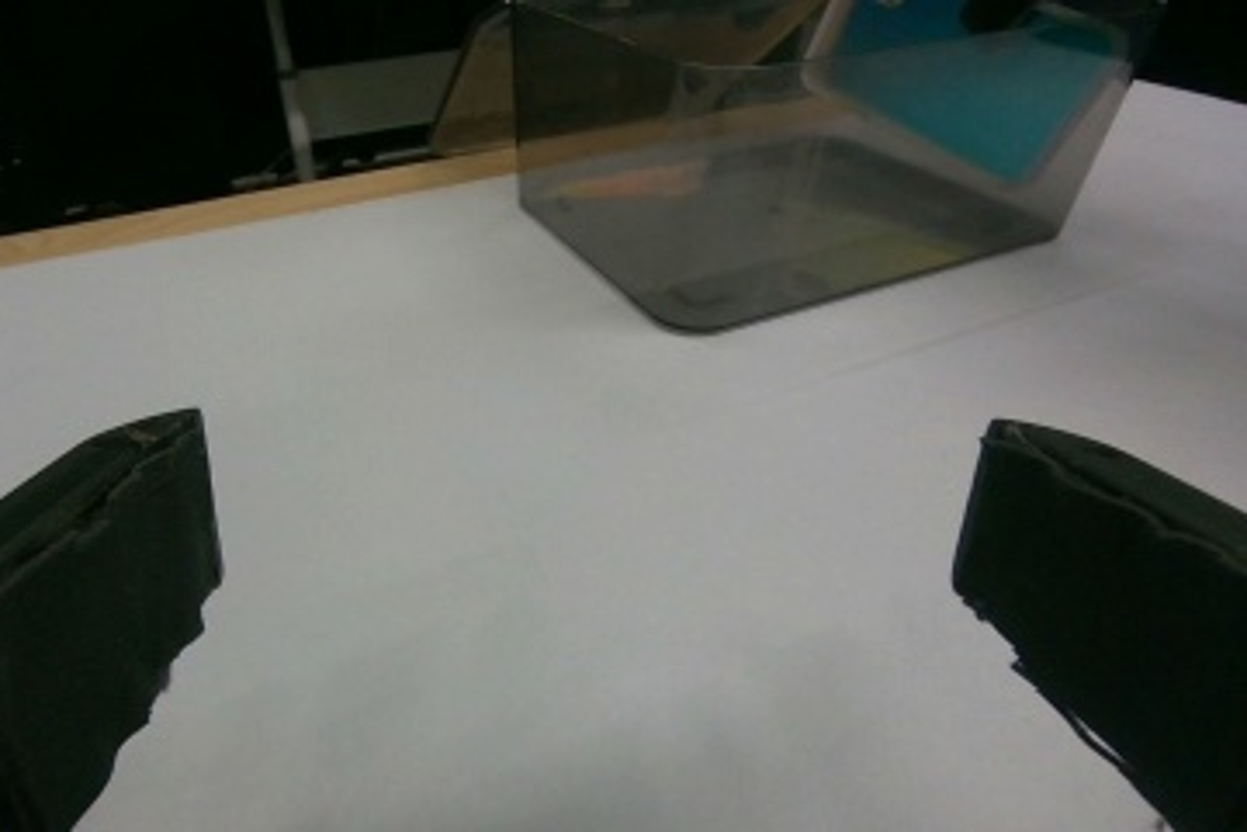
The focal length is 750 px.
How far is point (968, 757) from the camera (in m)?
0.162
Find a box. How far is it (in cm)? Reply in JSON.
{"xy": [801, 192], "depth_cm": 27.3}
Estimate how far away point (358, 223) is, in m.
0.391
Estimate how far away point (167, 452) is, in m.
0.076
